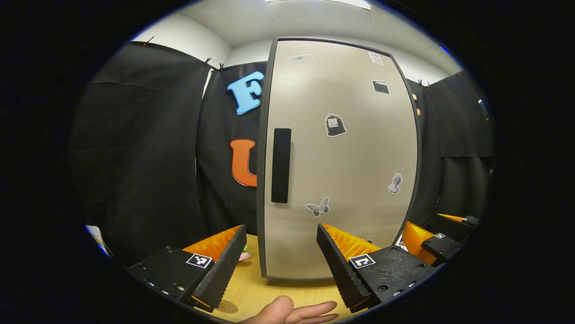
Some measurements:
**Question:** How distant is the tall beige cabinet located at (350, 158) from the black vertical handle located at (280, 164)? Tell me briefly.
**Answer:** ~13.2 centimeters

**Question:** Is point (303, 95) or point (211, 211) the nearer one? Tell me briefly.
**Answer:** Point (303, 95) is closer.

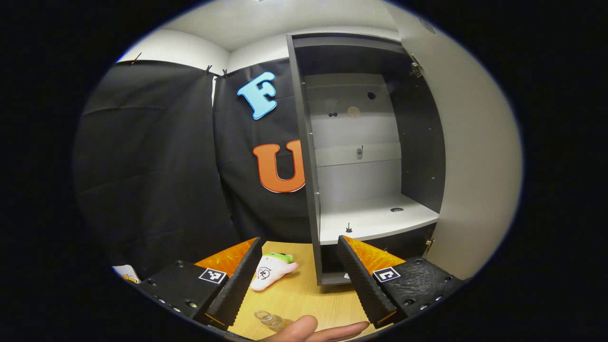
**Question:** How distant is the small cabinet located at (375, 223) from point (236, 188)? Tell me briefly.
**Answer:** ~77.6 centimeters

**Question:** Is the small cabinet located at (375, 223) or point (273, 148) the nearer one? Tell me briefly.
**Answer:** The small cabinet located at (375, 223) is closer.

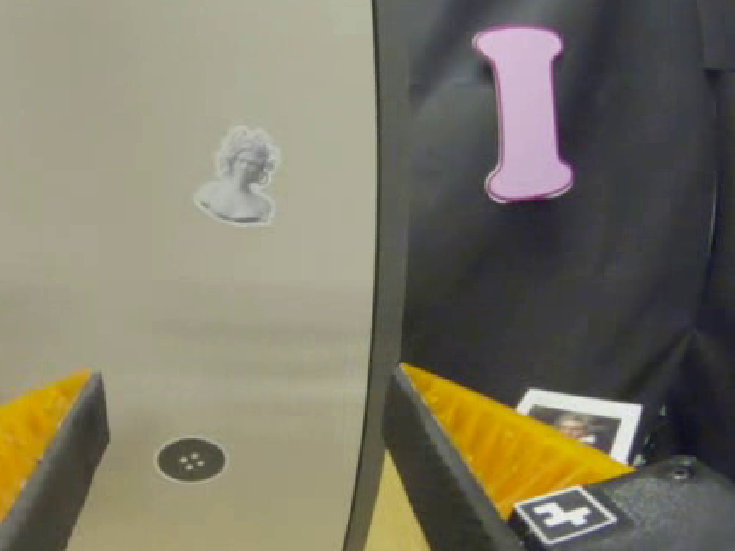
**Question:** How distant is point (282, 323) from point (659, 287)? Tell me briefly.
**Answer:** ~78.7 centimeters

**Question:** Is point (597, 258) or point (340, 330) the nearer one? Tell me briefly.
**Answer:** Point (340, 330) is closer.

